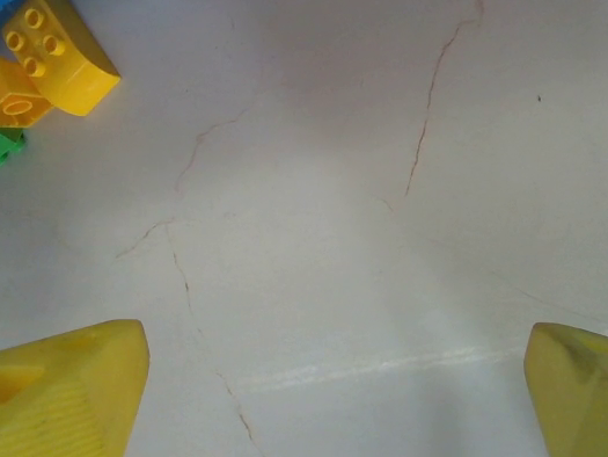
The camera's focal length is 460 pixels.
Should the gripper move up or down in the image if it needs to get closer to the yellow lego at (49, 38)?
Up.
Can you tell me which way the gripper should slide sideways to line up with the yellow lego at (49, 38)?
Left.
